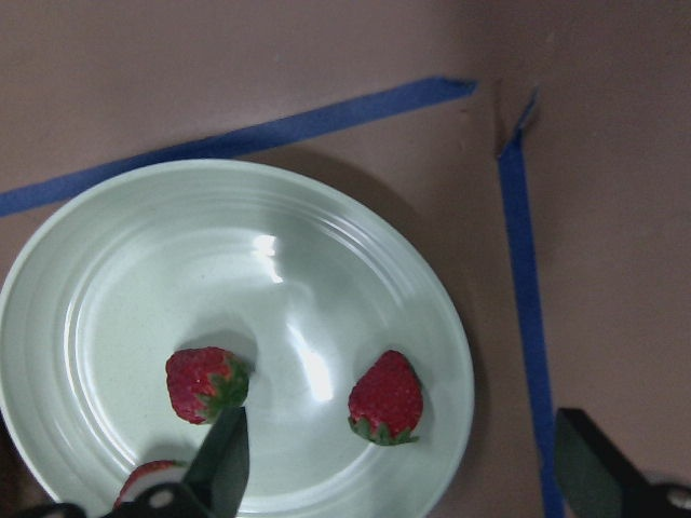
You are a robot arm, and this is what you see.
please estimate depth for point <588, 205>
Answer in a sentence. It's 7.8 inches away.
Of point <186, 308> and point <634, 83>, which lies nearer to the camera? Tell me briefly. Point <634, 83>, by the look of it.
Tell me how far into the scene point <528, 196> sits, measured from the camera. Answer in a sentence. Point <528, 196> sits about 7.8 inches away.
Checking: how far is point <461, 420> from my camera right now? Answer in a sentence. I'd estimate 8.4 inches.
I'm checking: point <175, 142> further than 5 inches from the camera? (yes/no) yes
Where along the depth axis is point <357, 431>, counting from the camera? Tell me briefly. Somewhere near 8.2 inches.
